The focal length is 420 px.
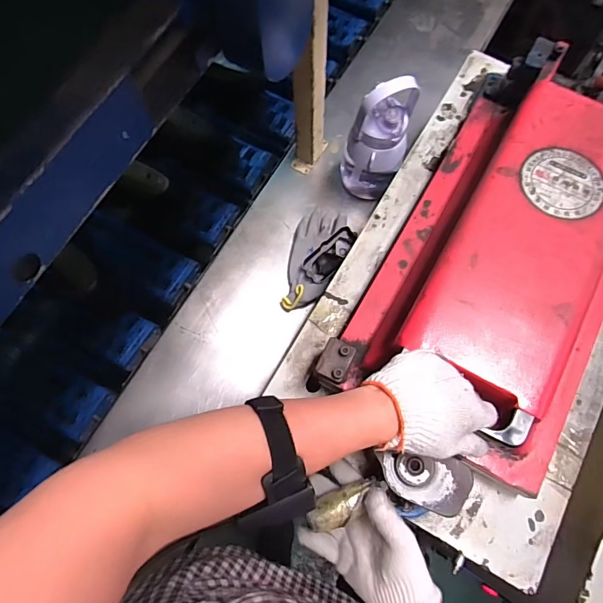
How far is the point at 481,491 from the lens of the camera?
0.498 meters

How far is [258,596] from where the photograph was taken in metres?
0.375

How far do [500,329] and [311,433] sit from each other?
241 mm

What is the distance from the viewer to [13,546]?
0.636 feet

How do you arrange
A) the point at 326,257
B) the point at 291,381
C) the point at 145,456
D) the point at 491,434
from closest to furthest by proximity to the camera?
1. the point at 145,456
2. the point at 491,434
3. the point at 291,381
4. the point at 326,257

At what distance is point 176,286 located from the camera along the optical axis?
0.796 m

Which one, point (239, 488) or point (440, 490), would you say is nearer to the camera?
point (239, 488)

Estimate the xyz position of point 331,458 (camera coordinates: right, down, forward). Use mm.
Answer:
(24, 126, 329)

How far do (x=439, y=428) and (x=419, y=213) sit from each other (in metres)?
0.328

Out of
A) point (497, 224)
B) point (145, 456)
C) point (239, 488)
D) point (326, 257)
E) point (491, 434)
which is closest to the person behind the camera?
point (145, 456)

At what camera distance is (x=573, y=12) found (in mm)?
1394

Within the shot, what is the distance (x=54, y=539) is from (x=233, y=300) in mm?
568

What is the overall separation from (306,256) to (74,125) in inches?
17.11

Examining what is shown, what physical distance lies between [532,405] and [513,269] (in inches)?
5.95

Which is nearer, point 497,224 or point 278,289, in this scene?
point 497,224

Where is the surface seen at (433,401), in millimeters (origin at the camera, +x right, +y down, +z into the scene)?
(120, 91, 374)

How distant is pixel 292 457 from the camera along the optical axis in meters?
0.308

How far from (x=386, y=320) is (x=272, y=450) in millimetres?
266

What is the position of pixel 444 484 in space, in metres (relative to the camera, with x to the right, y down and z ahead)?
(0.156, 0.200, 0.441)

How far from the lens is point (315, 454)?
32.1cm

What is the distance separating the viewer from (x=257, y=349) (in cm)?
73.2

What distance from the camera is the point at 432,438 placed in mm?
371
